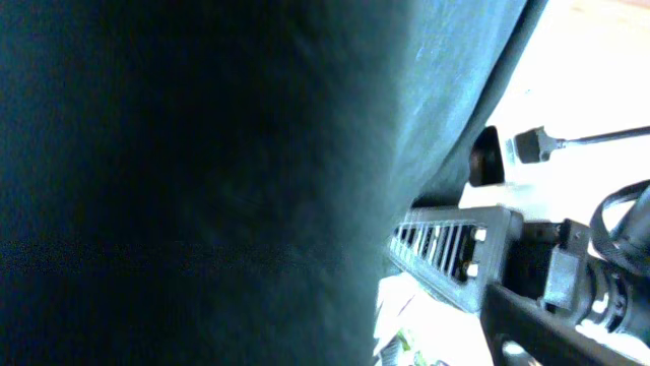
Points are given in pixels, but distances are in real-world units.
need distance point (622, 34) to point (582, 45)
I get 0.059 metres.
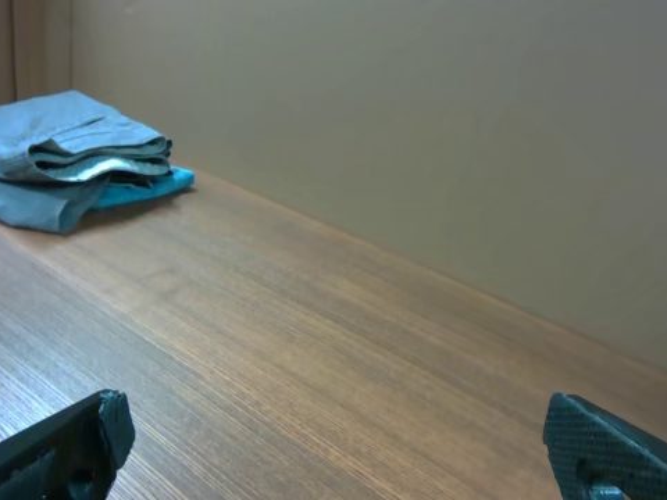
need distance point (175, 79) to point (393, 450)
I get 0.703 metres.
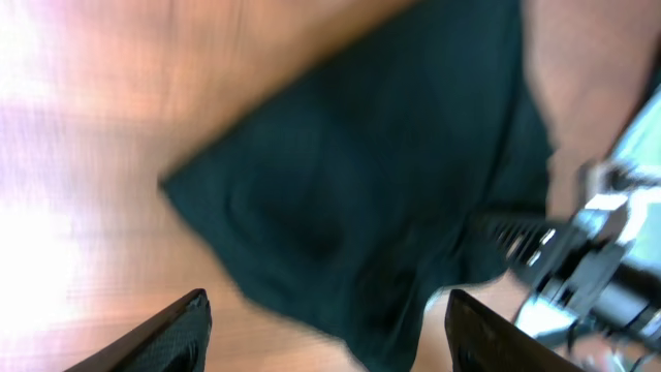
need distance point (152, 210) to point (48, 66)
I get 0.094 metres.
